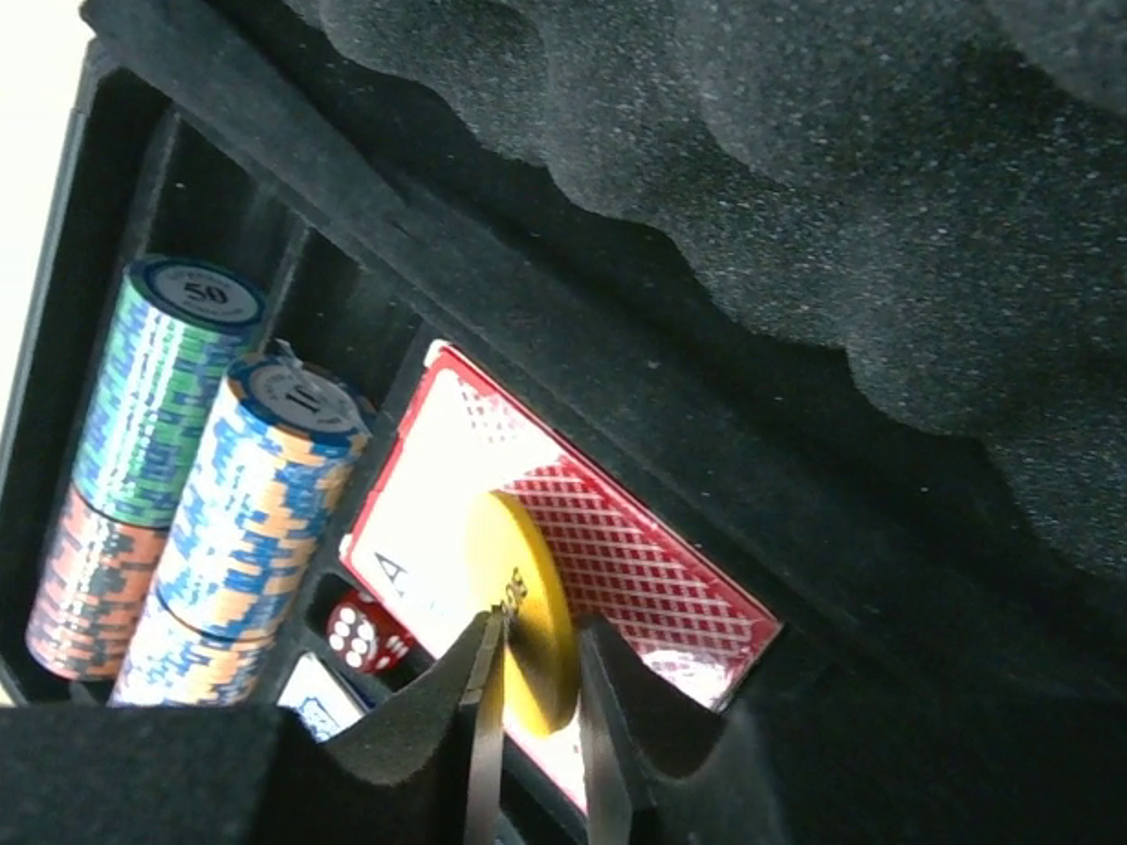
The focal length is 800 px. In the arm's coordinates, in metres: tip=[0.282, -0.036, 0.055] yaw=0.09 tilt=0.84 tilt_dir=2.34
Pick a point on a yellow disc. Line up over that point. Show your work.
Yellow disc: at (514, 580)
Where the gripper would land: (540, 625)
Gap right in the picture ≈ -0.006 m
Gap up in the picture ≈ 0.008 m
Picture right, in the arm's axes = (cos(yaw), sin(yaw)) = (cos(0.09), sin(0.09)) = (0.996, 0.090)
Picture up, in the arm's axes = (-sin(yaw), cos(yaw)) = (-0.090, 0.996)
Move = gap right × picture right + gap up × picture up = -0.006 × (0.996, 0.090) + 0.008 × (-0.090, 0.996) = (-0.007, 0.007) m
New position = tip + move = (0.282, -0.036) + (-0.007, 0.007) = (0.275, -0.029) m
Length of the move = √((-0.007)² + 0.007²) = 0.010 m
Lined up before moving (within 0.02 m)? 0.010 < 0.02, so yes
